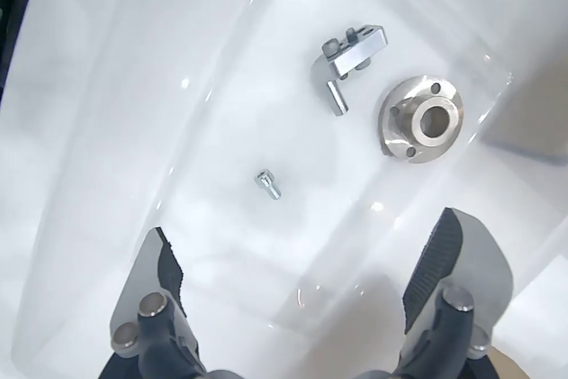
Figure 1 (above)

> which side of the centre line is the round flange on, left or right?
right
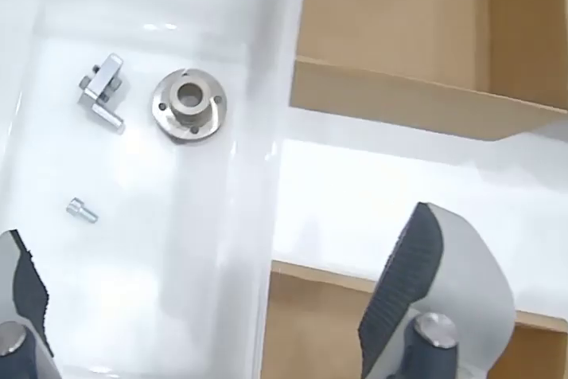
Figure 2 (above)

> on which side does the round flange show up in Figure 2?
left
